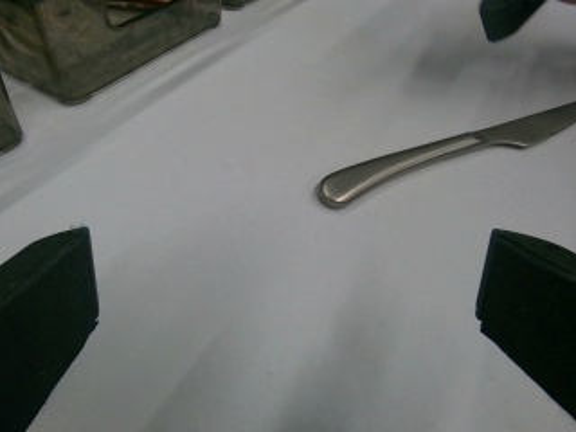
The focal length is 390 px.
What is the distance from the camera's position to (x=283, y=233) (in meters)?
0.174

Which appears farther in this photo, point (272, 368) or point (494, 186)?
point (494, 186)

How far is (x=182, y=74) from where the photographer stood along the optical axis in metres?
0.245

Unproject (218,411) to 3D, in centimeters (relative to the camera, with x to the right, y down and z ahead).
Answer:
(-2.2, 6.2, 12.2)

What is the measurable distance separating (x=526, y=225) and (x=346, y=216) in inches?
3.54

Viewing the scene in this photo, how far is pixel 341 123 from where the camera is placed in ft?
0.771

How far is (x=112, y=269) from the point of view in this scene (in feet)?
0.485

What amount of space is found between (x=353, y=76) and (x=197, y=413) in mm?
233

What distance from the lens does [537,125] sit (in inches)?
10.06

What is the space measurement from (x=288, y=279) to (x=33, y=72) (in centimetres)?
18.0

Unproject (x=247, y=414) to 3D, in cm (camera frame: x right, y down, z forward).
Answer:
(-1.3, 6.3, 12.3)

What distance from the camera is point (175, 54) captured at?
259mm

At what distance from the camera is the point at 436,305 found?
0.532ft

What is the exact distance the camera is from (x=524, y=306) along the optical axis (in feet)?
0.253

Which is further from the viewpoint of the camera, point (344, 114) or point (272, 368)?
point (344, 114)

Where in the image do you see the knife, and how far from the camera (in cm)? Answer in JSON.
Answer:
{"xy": [445, 155], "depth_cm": 22.3}

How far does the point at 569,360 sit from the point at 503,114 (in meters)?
0.235

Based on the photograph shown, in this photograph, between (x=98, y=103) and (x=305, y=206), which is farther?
(x=98, y=103)
